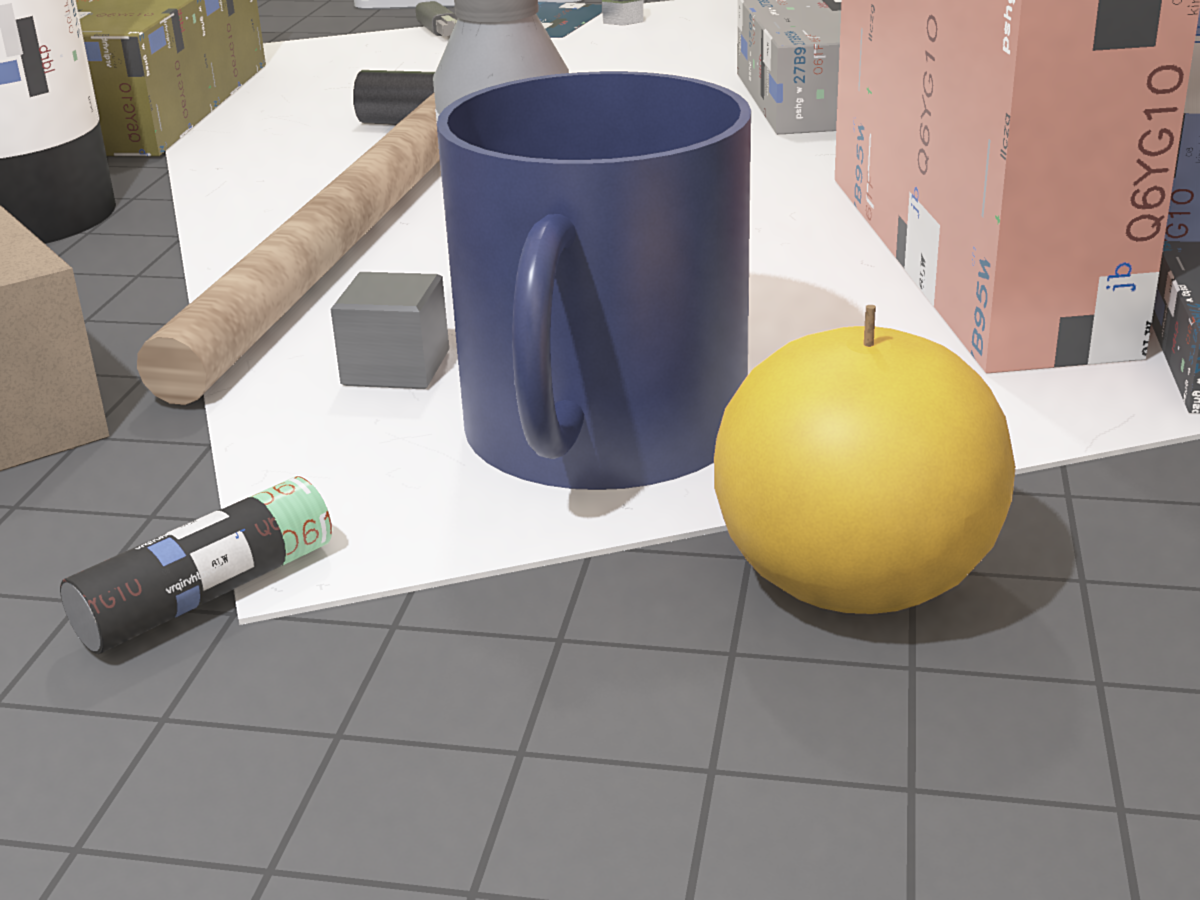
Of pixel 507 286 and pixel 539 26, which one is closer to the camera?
pixel 507 286

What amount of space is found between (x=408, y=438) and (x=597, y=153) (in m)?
0.110

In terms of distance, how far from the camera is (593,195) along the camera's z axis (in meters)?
0.403

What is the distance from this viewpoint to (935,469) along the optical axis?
35.2cm

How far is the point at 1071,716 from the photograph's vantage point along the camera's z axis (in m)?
0.353

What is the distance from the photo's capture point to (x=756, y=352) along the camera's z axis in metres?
0.526

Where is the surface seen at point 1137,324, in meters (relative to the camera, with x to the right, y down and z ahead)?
(0.178, -0.042, 0.502)

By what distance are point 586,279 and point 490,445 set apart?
0.070 m

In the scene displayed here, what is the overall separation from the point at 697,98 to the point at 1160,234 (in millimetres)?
157

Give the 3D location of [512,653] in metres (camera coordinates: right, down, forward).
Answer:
(-0.022, 0.051, 0.382)

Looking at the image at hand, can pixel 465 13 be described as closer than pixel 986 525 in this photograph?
No

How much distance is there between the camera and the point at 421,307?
0.497 meters

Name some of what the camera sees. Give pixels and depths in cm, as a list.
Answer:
- plug [436,18]: 93.2 cm
- hammer [299,242]: 57.0 cm

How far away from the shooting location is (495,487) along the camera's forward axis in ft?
1.480

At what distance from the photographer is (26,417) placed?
18.58 inches

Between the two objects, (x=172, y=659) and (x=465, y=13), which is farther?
(x=465, y=13)

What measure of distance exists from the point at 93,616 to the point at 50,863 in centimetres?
7.0

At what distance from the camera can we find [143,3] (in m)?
0.774
